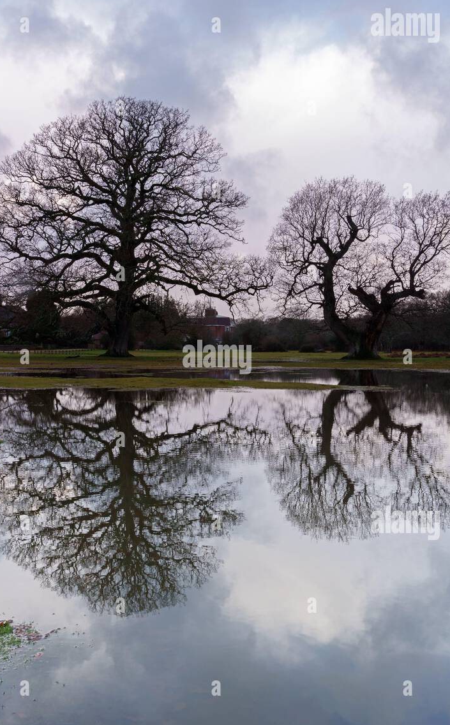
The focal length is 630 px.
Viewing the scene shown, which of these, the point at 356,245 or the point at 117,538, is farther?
the point at 356,245

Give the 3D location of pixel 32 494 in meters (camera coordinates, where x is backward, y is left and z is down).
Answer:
(-8.29, 2.57, 1.77)

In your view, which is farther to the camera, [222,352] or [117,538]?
[222,352]

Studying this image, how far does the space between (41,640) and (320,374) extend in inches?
1270

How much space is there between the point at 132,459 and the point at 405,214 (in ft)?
140

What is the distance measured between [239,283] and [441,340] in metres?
33.6

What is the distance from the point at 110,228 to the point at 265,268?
1143 cm

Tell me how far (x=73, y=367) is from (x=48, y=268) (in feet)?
25.1

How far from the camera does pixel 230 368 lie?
43432mm

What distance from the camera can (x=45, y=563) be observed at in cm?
589

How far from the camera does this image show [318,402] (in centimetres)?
2041

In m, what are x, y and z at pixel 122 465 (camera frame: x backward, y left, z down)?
(-10.19, 1.68, 1.70)

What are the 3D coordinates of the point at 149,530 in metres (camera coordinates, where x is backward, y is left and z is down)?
(-6.81, 0.84, 1.85)

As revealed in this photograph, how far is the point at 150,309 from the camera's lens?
44430 mm

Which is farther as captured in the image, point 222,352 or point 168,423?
point 222,352

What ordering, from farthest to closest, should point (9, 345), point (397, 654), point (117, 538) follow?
point (9, 345) > point (117, 538) > point (397, 654)

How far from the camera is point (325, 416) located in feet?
55.0

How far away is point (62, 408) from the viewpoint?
59.1 feet

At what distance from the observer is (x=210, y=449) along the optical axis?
1184cm

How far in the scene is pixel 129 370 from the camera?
1386 inches

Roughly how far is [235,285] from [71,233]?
1140 centimetres

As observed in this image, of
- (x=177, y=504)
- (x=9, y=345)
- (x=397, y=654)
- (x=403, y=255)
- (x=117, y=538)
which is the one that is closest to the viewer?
(x=397, y=654)

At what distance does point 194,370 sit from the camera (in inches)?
1523
